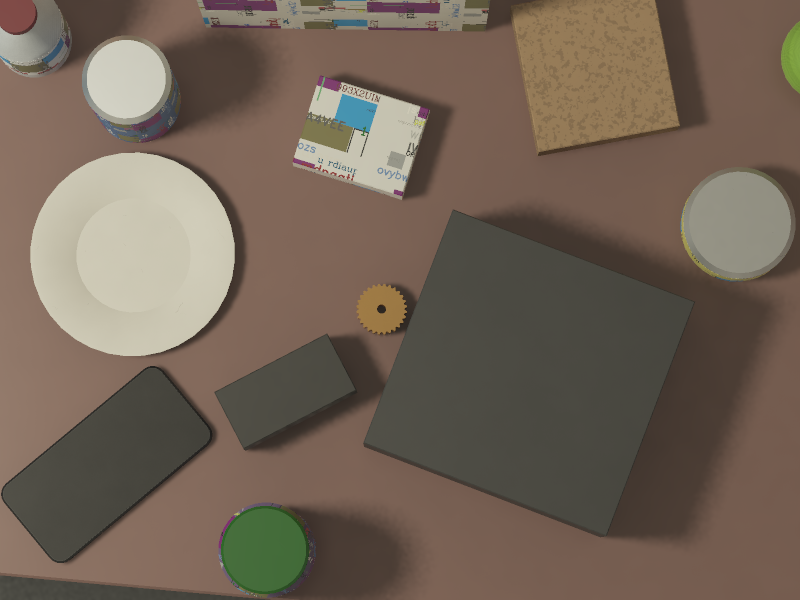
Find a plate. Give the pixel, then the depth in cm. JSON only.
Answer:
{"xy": [132, 254], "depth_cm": 270.8}

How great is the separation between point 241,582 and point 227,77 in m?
0.403

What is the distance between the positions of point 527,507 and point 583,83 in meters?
0.325

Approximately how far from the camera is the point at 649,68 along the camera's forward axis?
2.694 meters

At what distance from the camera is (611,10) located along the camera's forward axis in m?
2.697

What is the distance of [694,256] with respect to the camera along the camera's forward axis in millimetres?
2684

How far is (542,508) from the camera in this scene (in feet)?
8.578

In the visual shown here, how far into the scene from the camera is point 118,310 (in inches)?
106.50

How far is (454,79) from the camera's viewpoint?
8.934ft

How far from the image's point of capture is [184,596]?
3596 millimetres

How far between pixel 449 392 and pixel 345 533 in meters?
0.154

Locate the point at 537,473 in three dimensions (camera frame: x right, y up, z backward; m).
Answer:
(0.101, -0.128, -2.616)

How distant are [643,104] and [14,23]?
1.576 ft

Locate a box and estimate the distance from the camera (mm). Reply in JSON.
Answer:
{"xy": [361, 137], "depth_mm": 2691}

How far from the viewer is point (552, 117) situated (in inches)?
105.93

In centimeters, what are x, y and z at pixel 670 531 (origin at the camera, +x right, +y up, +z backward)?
(20.6, -17.6, -269.7)
